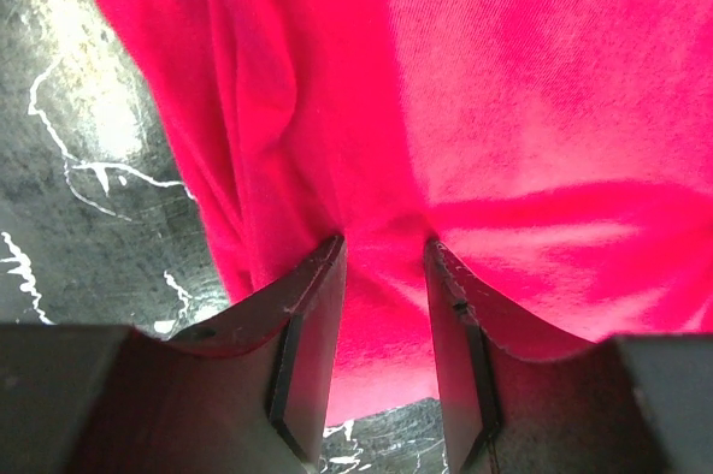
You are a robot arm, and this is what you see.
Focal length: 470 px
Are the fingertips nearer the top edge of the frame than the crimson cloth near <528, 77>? no
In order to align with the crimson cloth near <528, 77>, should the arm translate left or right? right
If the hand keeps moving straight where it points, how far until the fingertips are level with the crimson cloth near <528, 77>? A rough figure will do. 2 cm
